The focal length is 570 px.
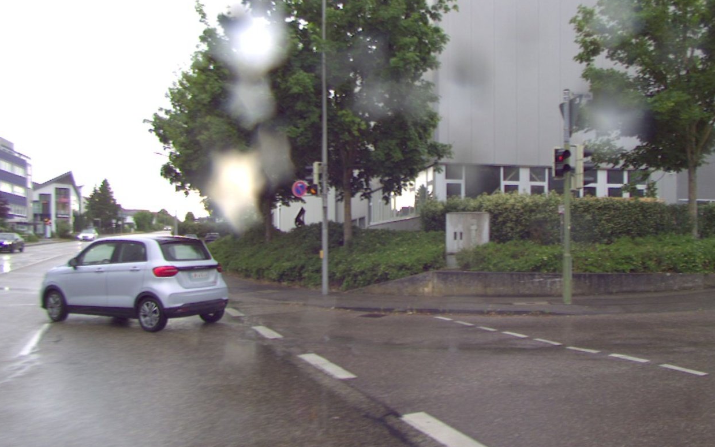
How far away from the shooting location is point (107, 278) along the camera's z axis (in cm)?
990

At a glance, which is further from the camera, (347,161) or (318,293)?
(347,161)

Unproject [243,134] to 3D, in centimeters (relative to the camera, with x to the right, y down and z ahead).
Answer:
(-332, -248, 1693)

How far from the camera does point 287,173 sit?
925 inches

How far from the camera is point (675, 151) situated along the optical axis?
13982 mm

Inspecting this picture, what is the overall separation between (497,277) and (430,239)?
3345 millimetres

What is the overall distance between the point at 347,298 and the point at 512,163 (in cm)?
1288

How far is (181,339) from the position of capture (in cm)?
856

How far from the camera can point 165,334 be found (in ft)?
29.8

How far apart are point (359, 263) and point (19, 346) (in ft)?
29.4

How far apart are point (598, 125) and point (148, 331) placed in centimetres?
1118

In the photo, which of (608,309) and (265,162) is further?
(265,162)

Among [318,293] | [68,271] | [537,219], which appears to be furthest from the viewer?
[318,293]

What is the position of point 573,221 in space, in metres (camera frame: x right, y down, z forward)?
(5.31, -0.04, 14.00)

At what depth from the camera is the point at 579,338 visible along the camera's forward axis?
7.95 m

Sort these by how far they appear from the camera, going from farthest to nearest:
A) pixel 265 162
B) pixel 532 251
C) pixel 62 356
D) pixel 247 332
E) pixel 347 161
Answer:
pixel 265 162 → pixel 347 161 → pixel 532 251 → pixel 247 332 → pixel 62 356

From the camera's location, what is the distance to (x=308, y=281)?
56.4 ft

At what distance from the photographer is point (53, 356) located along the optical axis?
7.20 m

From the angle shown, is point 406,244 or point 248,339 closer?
point 248,339

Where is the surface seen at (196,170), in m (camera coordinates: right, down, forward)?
(-6.58, -2.10, 23.64)

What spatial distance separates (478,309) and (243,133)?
9447 millimetres

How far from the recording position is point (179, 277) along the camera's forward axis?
9.47m

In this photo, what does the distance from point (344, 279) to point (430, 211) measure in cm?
623
